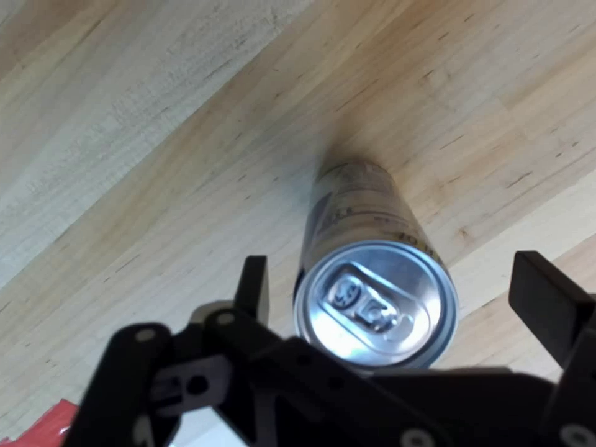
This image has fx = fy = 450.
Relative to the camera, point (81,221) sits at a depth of 28.6 cm.
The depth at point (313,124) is 25.7 cm.
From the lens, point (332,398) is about 8.0 cm away.
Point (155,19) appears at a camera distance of 24.5 cm.
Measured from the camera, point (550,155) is 25.3 cm away.
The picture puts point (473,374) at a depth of 9.4 cm.
